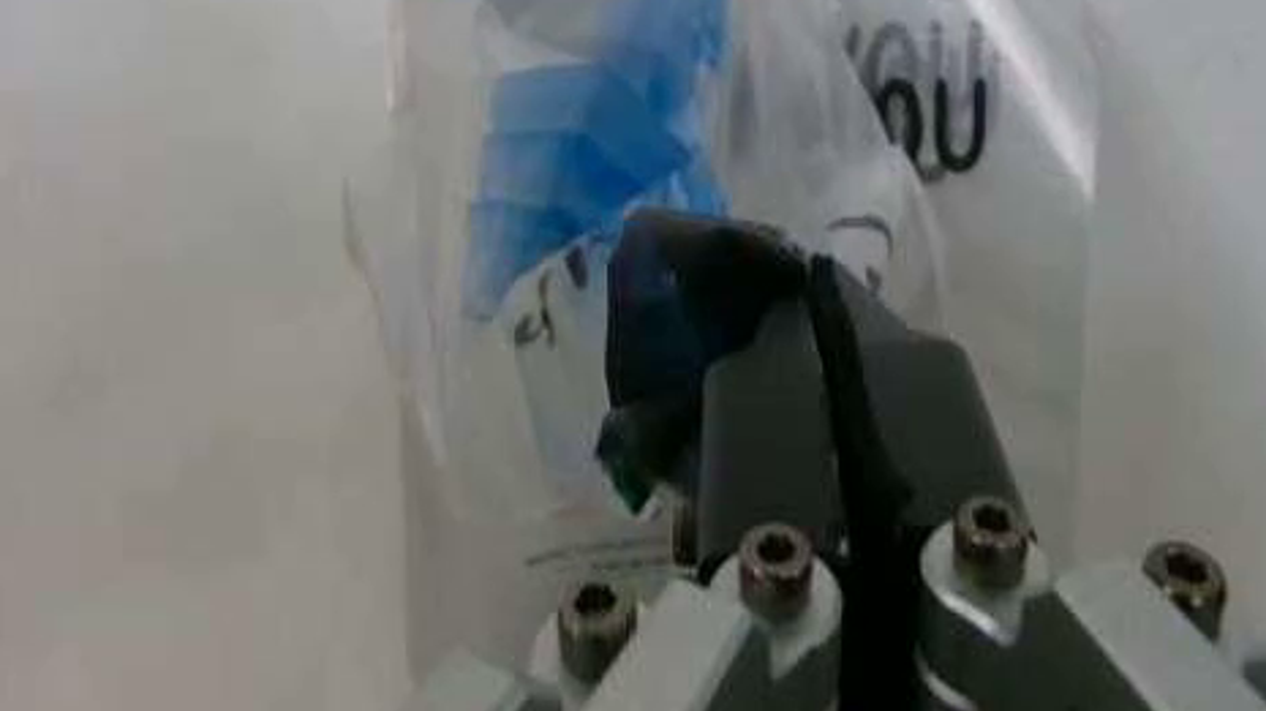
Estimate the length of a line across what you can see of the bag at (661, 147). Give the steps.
Real span ~ 37.7 cm
Opposite edges: (351, 194), (1094, 82)
Span in the image = sqrt((1094 - 351)**2 + (194 - 82)**2) = 751 px
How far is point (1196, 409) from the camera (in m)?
0.430
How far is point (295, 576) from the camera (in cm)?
52.7
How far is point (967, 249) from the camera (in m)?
0.372
